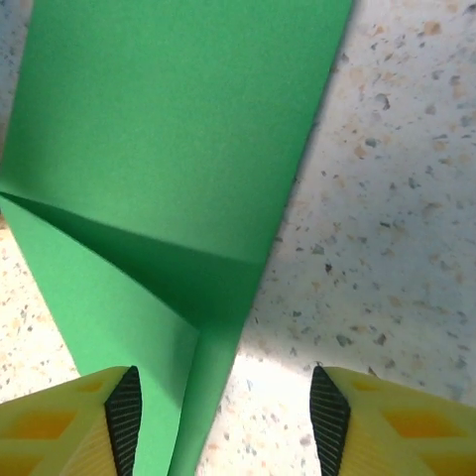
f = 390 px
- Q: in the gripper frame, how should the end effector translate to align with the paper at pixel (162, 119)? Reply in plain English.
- The gripper is lined up with the paper at pixel (162, 119) once it moves 1.9 cm left and 5.3 cm up.
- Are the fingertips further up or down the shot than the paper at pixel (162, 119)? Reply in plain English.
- The fingertips are further down in the shot.
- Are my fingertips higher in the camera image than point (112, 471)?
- Yes.
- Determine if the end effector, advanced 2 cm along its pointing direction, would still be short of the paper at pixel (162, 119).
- Yes
